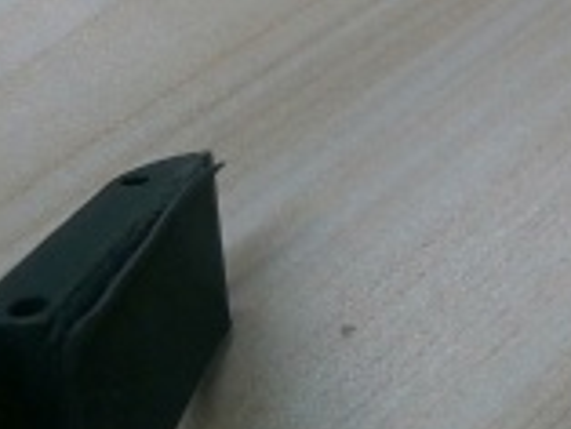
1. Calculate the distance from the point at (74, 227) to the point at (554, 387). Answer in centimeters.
Approx. 6.0 cm.
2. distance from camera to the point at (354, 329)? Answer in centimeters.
Approx. 10.6 cm.
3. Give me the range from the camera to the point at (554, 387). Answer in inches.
Approx. 3.8 in.
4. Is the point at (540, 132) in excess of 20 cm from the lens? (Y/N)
N.
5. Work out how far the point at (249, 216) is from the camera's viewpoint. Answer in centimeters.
Approx. 11.6 cm.
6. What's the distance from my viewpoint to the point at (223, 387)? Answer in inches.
Approx. 4.2 in.
